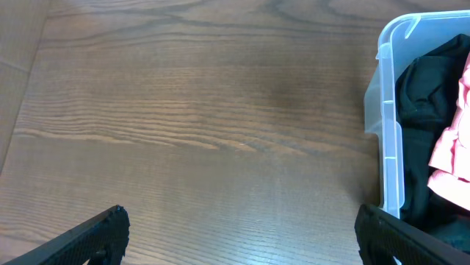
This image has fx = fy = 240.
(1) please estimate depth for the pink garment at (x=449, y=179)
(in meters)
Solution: 0.227 m
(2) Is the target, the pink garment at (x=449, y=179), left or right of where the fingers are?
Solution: right
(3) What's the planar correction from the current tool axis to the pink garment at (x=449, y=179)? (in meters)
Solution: 0.205 m to the right / 0.067 m down
